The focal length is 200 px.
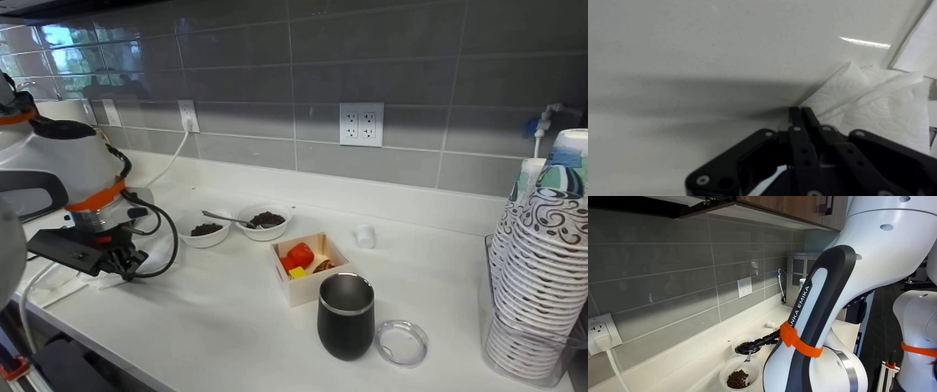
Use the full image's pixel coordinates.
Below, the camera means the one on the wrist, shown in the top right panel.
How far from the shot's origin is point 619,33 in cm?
11.8

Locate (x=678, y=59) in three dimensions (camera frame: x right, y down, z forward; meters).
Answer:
(-0.056, -0.026, 0.132)

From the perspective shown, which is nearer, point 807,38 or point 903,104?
point 807,38

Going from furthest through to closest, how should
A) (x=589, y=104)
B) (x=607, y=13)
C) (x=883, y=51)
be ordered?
(x=883, y=51), (x=589, y=104), (x=607, y=13)

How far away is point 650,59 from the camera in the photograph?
0.13 m

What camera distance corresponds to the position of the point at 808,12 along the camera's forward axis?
0.14 metres

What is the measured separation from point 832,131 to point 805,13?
0.08 m

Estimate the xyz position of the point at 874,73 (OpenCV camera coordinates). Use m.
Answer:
(0.091, -0.021, 0.165)

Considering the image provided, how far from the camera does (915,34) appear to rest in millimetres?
156

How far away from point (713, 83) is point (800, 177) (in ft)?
0.31

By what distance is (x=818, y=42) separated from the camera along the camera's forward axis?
0.15 metres

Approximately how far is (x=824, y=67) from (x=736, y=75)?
0.07 metres

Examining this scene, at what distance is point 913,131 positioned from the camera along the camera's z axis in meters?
0.18

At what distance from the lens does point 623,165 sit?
164mm

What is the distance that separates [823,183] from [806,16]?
0.353ft

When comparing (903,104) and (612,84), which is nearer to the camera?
(612,84)

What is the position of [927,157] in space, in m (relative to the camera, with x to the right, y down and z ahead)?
(0.081, 0.029, 0.100)

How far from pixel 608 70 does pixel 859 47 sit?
0.18 m

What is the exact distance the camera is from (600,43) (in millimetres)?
119

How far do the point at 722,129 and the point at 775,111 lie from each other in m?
0.05

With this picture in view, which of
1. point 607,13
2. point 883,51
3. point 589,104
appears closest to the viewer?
point 607,13

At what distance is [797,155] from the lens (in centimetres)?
9.4
